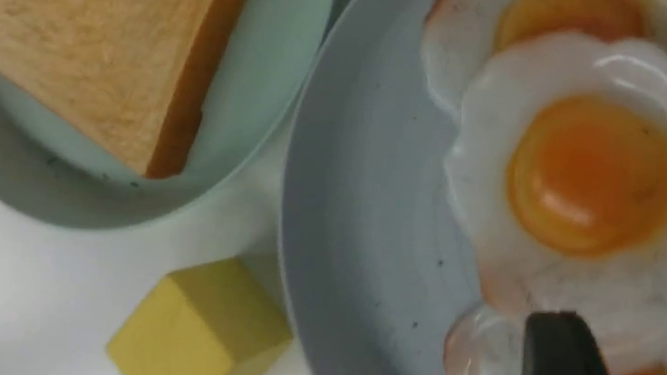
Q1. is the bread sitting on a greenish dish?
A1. yes, it is

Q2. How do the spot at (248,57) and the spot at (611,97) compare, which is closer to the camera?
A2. spot at (611,97)

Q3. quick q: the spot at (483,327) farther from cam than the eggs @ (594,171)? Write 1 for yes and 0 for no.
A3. 1

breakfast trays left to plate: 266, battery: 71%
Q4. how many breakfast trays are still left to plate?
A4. 266 trays

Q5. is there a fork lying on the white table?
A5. no, i don't see a fork on the table.

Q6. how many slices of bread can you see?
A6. just one

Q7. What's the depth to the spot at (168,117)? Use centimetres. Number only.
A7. 26.6

